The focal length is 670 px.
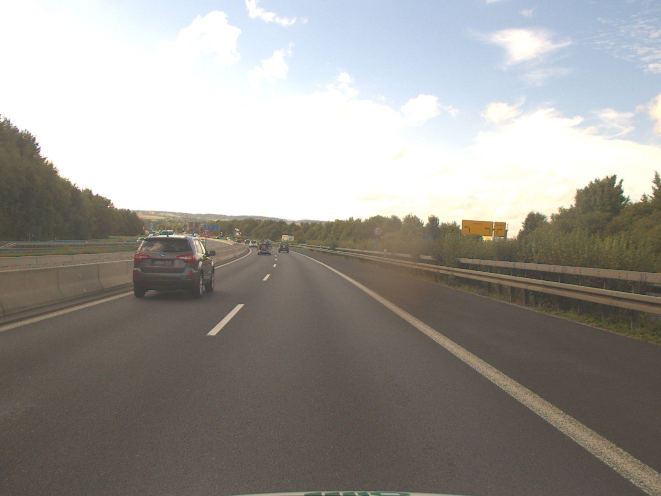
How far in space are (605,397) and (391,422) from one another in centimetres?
264

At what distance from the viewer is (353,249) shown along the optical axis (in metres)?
72.8

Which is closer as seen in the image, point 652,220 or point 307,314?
point 307,314

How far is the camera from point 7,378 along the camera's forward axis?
758 centimetres

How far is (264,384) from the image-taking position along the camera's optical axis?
24.1 feet

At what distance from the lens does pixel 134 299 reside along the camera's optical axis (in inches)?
714

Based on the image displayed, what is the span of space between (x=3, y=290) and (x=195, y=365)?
7412mm

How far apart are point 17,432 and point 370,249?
56.1 metres

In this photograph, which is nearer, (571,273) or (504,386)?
(504,386)

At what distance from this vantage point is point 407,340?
11.1m

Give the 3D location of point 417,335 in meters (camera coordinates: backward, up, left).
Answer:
(-11.85, -1.48, -1.54)

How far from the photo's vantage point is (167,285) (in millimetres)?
16456

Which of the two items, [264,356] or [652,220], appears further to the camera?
[652,220]

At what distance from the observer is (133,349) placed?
972 cm

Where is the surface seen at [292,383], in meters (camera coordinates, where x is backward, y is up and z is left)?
(-7.48, -1.45, 0.43)

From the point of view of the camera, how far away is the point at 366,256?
6105 centimetres

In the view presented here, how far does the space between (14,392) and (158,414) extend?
6.00 feet

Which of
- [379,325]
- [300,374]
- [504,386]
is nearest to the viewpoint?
[504,386]

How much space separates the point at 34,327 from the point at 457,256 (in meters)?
19.7

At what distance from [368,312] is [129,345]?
6.88 m

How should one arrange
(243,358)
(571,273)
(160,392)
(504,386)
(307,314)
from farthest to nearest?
(571,273) > (307,314) > (243,358) > (504,386) > (160,392)

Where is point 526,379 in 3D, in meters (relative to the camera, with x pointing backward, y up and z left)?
(-7.89, -1.48, -2.30)

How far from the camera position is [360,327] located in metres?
12.8
